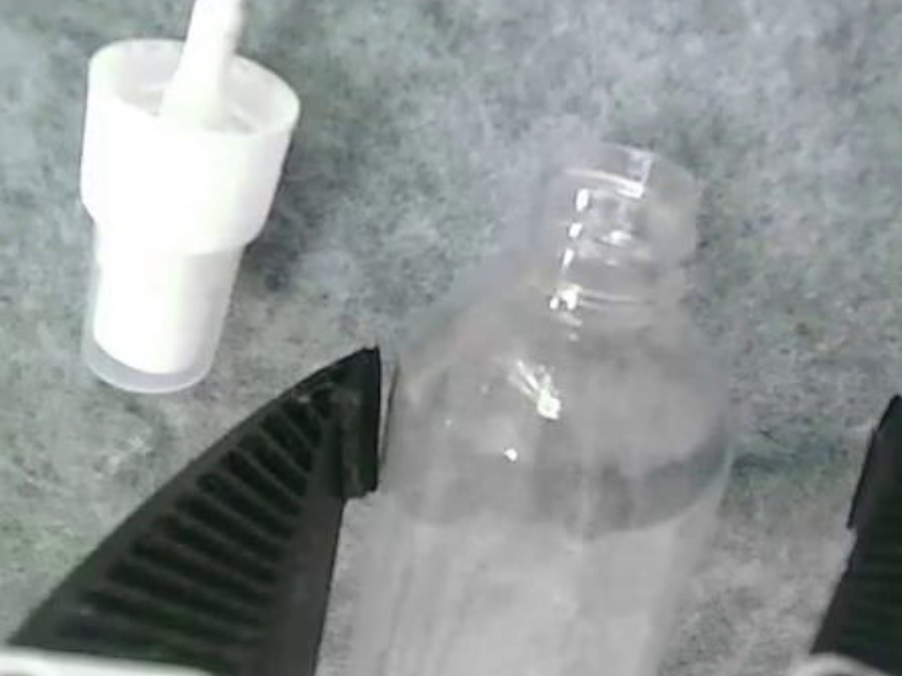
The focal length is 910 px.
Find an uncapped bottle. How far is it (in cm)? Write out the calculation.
Position in the image: (565, 421)
Edge pixels: (389, 417), (726, 477)
Apparent size = √((726 - 389)² + (477 - 417)²) = 342 px
Actual size ≈ 5.4 cm
Depth = focal length × actual size / apparent size = 910 × 5.4 / 342 = 14.4 cm
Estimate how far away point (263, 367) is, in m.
0.139
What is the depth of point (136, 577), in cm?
8.9
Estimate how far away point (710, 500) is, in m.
0.146
